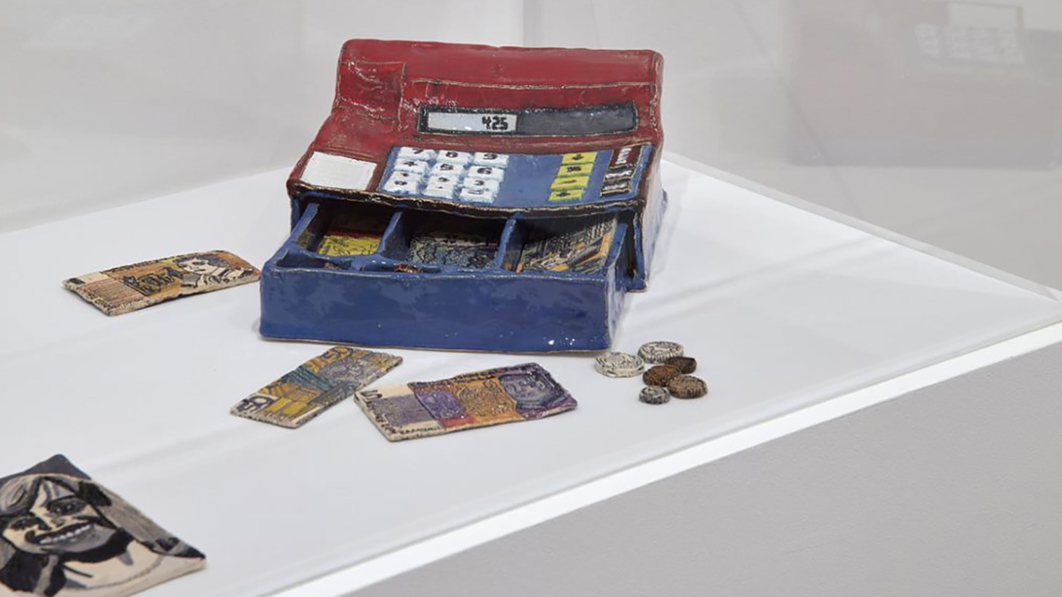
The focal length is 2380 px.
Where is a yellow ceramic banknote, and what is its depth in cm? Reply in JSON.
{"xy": [161, 280], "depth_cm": 170.4}
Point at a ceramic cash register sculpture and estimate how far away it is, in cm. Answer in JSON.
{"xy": [471, 199], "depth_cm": 167.2}
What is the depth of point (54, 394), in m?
1.547
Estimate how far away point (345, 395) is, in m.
1.528
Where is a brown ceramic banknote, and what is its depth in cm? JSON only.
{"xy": [465, 401], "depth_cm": 151.7}
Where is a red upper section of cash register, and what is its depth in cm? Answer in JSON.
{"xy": [477, 104], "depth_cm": 179.0}
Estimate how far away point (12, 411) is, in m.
1.527
